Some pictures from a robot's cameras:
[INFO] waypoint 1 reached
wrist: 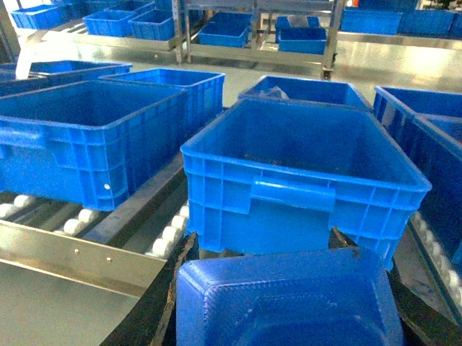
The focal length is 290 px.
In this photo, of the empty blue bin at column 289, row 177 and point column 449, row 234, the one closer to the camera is the empty blue bin at column 289, row 177.
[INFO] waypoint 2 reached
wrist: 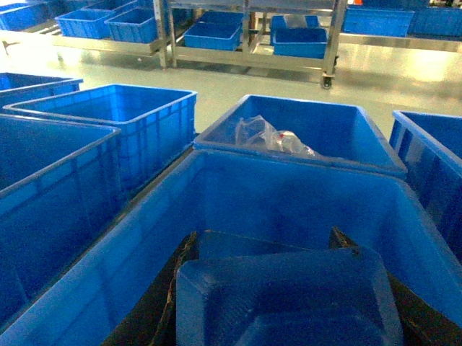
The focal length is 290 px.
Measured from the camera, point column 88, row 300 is 23.2 centimetres away.
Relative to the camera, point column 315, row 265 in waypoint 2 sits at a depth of 6.5 centimetres.
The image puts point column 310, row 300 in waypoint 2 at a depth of 6.1 centimetres.
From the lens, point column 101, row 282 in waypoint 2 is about 24.7 centimetres away.
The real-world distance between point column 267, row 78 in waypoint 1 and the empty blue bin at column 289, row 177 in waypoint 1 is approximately 91.1 centimetres.
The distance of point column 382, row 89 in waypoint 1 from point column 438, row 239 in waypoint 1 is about 67.3 centimetres.
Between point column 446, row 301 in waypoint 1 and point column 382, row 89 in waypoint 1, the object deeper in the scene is point column 382, row 89 in waypoint 1.
